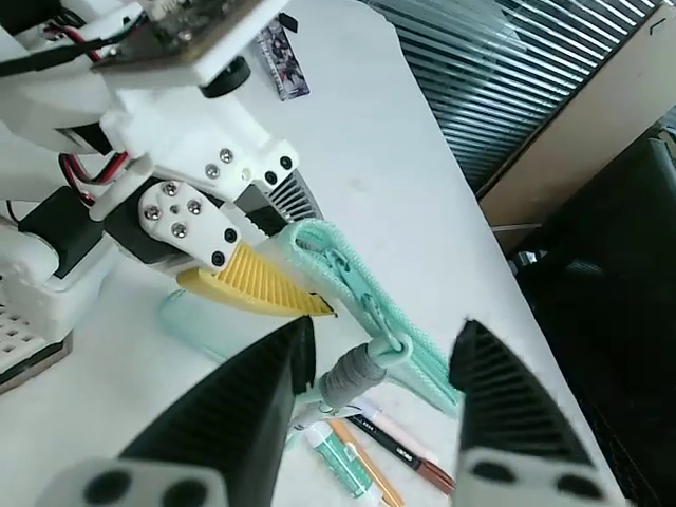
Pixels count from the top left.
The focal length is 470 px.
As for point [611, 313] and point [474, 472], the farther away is point [611, 313].
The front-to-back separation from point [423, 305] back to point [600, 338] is 17.9 cm.
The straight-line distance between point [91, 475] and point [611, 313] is 68.7 cm.
